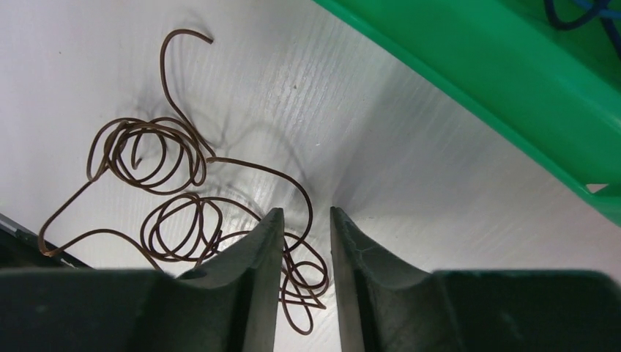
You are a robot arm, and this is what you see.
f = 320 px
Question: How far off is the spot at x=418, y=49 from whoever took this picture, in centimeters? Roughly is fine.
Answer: 8

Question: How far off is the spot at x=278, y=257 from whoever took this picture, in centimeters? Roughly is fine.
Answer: 12

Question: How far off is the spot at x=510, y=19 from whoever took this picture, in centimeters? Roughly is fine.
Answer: 6

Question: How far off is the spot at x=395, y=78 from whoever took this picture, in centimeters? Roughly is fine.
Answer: 11

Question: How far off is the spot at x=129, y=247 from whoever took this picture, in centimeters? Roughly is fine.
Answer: 23

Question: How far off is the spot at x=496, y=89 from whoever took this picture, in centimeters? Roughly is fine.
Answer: 7

